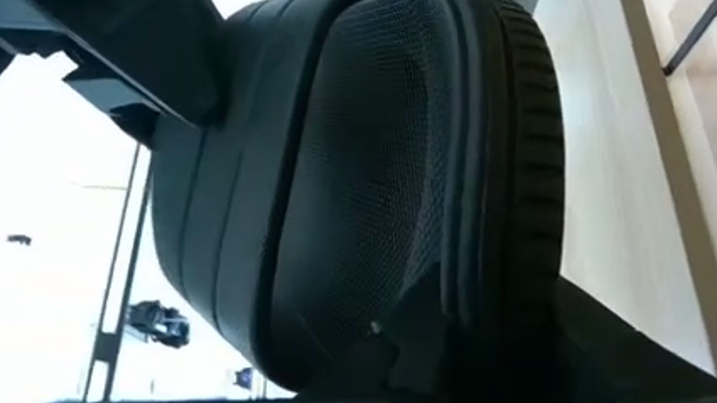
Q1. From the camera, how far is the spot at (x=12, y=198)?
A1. About 330.9 centimeters.

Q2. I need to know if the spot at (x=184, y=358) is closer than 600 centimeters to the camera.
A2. Yep.

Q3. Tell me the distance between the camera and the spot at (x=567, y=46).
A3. About 33.7 centimeters.

